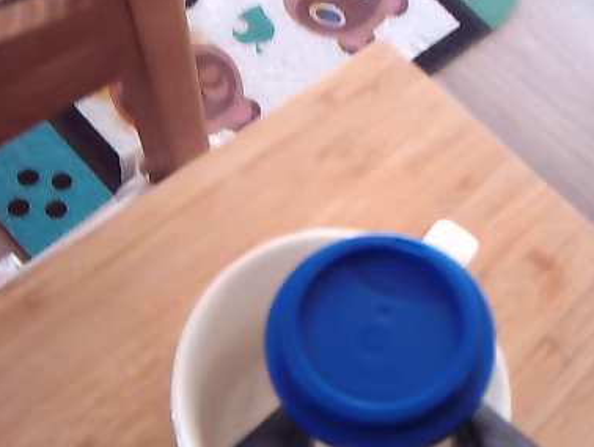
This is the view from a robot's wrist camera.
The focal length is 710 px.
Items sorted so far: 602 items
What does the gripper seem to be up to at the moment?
Holding an object over a mug

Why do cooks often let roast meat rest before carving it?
Resting helps the meat keep more of its juices when it is cut.

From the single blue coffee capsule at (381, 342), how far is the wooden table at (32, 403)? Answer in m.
0.171

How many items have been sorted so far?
602 items

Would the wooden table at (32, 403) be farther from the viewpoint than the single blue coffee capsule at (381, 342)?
yes

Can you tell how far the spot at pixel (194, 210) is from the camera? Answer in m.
0.273

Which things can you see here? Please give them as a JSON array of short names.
["round blue object", "white mug", "wooden table", "wooden chair", "patterned rug", "floor", "gripper tips"]

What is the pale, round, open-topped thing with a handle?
A mug

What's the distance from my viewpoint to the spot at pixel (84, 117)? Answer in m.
1.003

